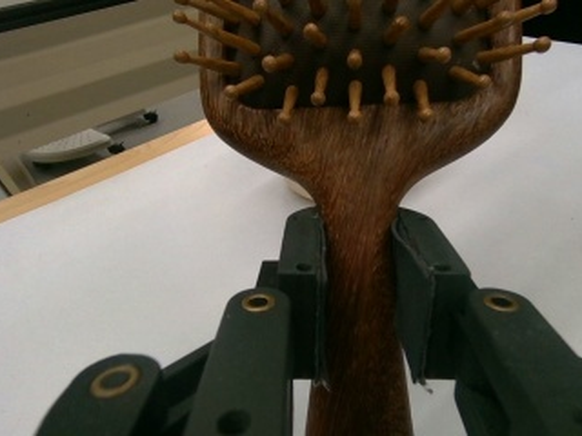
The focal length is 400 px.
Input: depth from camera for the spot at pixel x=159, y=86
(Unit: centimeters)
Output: It's roughly 140.2 cm from the lens.
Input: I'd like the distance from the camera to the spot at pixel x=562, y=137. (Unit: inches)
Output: Somewhere near 12.5 in.
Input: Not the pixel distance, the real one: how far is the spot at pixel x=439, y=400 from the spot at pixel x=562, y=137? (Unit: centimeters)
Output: Roughly 26.5 cm.
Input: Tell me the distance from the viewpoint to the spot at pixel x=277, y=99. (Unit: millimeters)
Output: 85 mm or so.
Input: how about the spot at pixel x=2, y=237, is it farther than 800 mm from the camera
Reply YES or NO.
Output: NO
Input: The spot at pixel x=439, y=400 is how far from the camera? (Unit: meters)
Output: Looks like 0.172 m.
